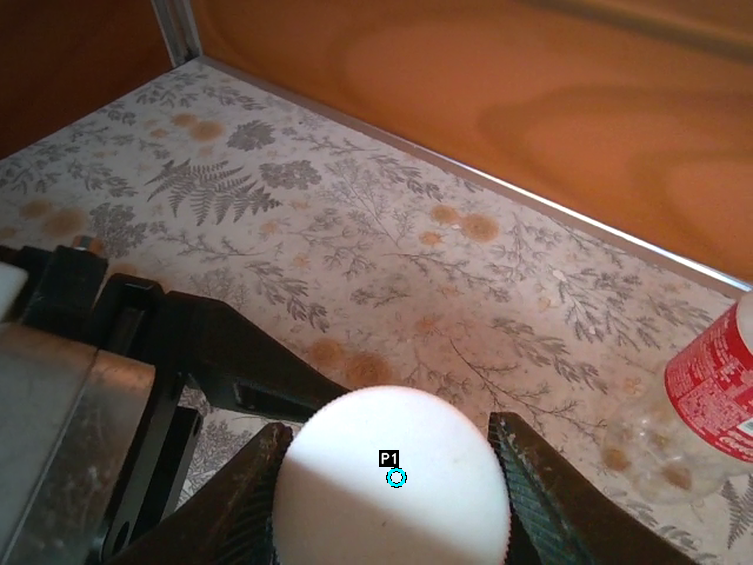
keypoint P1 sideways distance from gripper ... 0.1 cm to the right
